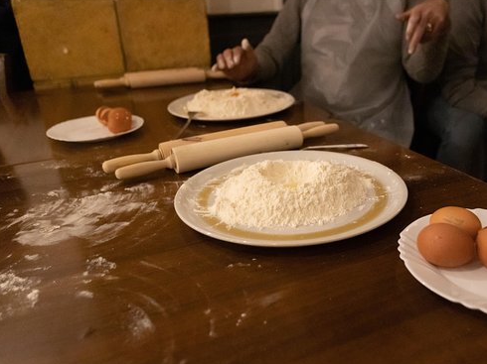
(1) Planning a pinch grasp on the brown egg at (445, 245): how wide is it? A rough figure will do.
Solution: It measures about 0.04 m.
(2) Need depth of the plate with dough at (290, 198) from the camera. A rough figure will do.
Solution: 0.64 m or so.
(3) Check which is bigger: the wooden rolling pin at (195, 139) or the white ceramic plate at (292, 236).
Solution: bigger is the wooden rolling pin
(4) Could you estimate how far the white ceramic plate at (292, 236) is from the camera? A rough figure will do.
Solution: Looks like 0.61 m.
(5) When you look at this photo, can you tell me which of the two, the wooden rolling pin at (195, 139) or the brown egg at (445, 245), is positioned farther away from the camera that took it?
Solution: Farther: the wooden rolling pin
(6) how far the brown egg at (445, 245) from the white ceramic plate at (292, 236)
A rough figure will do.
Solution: approx 0.17 m
